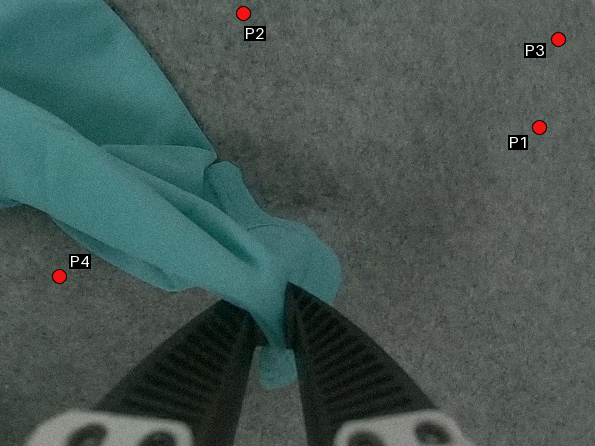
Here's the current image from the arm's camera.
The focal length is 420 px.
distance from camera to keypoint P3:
12in.
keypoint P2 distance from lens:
10in.
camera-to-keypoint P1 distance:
13in.
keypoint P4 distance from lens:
10in.
